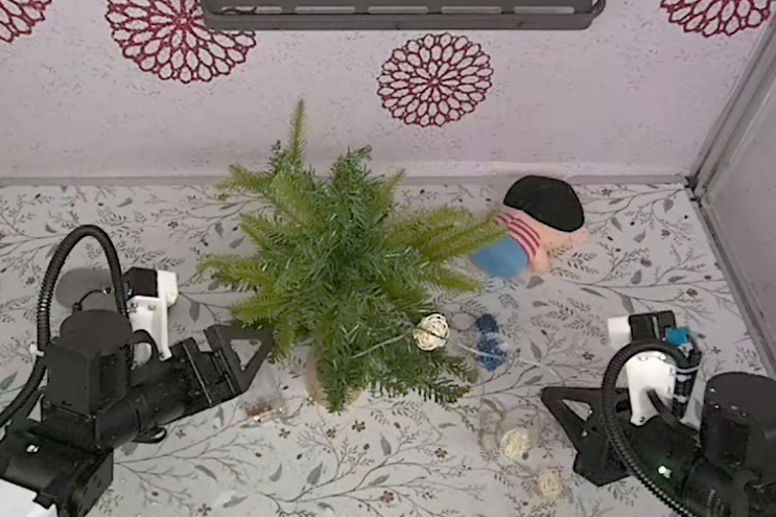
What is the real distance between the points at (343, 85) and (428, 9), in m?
0.22
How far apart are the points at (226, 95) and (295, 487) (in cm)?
57.3
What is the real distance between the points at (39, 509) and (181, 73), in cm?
73.2
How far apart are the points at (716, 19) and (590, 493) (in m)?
0.67
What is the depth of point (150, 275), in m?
0.74
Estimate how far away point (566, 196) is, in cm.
110.7
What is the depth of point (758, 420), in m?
0.54
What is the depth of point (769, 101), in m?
1.12
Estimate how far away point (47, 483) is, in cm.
57.0
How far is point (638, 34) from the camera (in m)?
1.09
